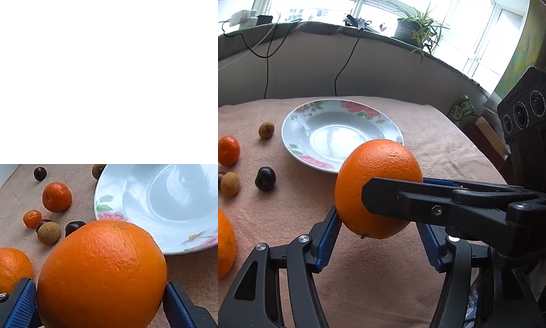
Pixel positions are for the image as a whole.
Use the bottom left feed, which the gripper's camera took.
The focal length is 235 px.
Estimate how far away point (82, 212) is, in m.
0.286
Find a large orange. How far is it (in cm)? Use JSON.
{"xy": [102, 284], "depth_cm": 9.5}
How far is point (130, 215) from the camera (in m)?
0.210
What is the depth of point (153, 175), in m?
0.241
